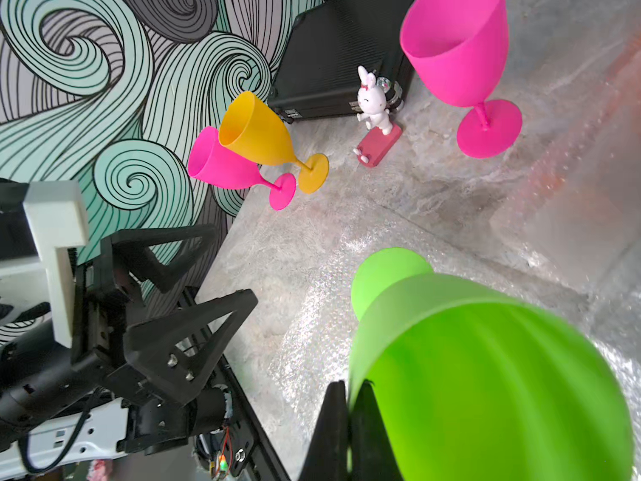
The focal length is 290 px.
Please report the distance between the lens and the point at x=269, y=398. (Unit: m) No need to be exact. ~0.45 m
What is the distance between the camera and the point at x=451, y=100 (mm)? ~262 mm
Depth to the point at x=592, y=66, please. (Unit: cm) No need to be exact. ~28 cm
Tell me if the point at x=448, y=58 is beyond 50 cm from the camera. no
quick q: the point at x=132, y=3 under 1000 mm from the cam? yes
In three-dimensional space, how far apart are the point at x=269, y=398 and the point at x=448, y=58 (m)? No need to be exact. ~0.46 m
